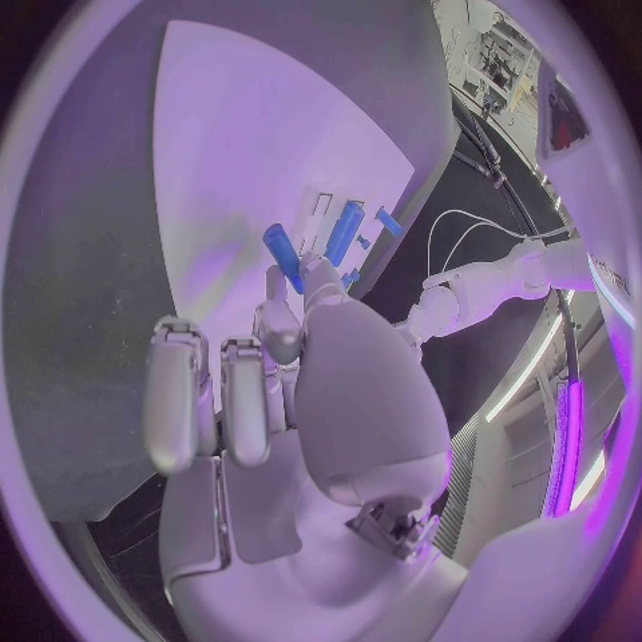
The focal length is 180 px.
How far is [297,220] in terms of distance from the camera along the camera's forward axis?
15.0 centimetres

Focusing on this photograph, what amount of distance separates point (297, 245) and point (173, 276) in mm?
114

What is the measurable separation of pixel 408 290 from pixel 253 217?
75.5 cm

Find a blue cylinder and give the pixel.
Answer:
(282, 252)

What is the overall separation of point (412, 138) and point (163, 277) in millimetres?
328

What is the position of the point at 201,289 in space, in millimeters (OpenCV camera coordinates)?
(-85, -18, 119)

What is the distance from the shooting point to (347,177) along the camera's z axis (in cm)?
15.9

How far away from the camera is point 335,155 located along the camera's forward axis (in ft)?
0.422

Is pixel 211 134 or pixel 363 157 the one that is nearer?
pixel 211 134

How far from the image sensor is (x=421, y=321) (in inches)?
13.20

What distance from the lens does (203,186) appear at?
3.00 inches

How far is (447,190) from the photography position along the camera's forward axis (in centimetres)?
51.7

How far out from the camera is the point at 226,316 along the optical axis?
0.531 feet

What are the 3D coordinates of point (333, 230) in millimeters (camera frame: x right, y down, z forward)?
(20, -74, 177)

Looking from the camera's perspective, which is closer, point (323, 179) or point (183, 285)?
point (183, 285)

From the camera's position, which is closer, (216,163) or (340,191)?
(216,163)

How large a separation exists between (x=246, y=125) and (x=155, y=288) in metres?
0.097

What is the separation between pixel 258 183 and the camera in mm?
101
